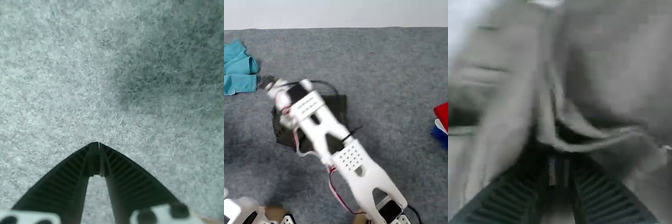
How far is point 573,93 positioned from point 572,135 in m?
0.020

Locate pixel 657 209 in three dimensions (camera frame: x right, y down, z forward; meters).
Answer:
(0.053, 0.053, 0.142)

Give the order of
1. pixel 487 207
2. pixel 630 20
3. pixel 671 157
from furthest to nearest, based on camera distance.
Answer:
pixel 671 157 → pixel 630 20 → pixel 487 207

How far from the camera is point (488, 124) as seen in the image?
0.405ft

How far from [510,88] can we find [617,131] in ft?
0.171

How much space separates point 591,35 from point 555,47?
16mm

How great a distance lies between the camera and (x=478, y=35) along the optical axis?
11.7 cm

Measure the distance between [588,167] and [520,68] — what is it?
0.052m

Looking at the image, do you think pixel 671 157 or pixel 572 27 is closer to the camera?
pixel 572 27

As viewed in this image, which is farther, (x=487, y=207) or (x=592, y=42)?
(x=592, y=42)

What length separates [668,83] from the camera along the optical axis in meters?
0.117

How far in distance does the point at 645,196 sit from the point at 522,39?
0.103 metres

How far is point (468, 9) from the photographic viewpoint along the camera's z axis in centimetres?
11.9

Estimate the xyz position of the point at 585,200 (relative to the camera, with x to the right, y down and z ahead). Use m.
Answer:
(0.009, 0.031, 0.093)

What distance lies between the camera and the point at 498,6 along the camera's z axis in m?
0.115

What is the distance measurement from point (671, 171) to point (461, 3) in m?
0.130

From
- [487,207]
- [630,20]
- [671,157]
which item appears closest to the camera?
[487,207]

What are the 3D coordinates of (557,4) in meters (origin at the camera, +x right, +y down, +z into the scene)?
(-0.001, -0.044, 0.106)

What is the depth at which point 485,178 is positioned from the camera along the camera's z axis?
0.429 ft

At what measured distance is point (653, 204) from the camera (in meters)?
0.141

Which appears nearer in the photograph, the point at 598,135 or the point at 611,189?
the point at 611,189

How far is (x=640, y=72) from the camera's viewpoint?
0.114 metres

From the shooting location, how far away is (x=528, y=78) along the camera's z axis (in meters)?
0.115
